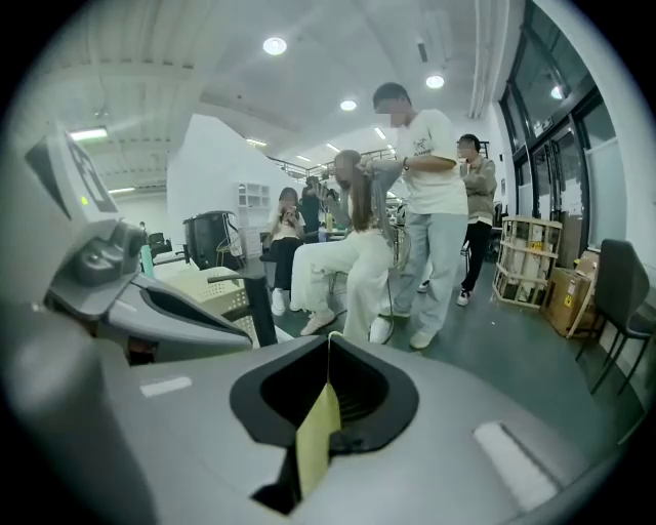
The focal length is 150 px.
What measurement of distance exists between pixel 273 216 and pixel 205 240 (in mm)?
1548

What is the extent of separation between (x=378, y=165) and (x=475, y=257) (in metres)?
1.297

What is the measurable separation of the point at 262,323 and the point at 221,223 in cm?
267.3

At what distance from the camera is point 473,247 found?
1.192m

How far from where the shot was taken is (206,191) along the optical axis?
8.661 ft

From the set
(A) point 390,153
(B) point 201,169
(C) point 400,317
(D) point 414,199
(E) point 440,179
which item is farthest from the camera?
(A) point 390,153

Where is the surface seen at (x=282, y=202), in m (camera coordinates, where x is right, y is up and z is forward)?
(-0.505, 0.599, 1.514)

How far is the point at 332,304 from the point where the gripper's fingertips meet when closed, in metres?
1.401

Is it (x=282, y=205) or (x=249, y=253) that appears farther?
(x=249, y=253)

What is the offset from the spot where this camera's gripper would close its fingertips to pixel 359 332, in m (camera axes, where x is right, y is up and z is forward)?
(0.147, -0.307, 0.613)

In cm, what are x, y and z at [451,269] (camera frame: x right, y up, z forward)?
(64.1, -4.8, 70.3)

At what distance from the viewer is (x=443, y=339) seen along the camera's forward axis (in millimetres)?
851

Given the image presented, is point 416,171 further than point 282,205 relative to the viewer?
No

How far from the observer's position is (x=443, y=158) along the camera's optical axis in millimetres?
558

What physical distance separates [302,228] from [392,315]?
124.6 centimetres

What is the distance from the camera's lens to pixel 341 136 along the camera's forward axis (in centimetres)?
580.6

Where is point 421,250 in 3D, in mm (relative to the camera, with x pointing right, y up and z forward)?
(574, 60, 898)

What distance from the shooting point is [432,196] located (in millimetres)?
692

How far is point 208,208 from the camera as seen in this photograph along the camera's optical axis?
273.6 centimetres

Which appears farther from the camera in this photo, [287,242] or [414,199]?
[287,242]

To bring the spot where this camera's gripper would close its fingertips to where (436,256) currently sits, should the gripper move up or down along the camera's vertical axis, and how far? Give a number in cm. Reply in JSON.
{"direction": "up", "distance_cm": 7.0}

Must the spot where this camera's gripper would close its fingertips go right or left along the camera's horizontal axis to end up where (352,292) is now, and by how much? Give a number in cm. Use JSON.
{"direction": "right", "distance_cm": 10.1}

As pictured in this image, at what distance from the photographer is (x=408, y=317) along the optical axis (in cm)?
115.6

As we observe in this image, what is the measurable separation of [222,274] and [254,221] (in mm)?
3843

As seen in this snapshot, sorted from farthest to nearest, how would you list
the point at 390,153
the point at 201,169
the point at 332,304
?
the point at 390,153 → the point at 201,169 → the point at 332,304

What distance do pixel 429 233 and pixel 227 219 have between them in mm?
2838

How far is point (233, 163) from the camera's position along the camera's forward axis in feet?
10.033
